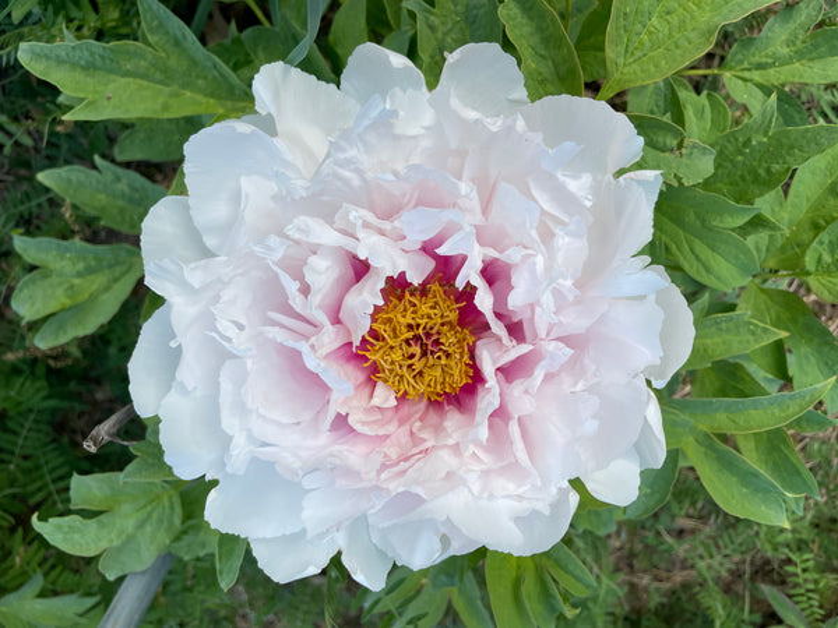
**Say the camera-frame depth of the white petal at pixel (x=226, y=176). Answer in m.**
about 0.376 m

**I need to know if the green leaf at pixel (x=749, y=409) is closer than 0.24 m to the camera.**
no

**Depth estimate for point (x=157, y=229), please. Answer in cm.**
about 39.1 cm

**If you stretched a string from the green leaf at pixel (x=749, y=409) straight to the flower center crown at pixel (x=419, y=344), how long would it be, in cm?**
about 13.1 cm

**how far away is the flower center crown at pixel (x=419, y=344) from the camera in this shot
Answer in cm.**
about 40.6 cm

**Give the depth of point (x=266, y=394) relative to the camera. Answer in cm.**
about 38.6 cm

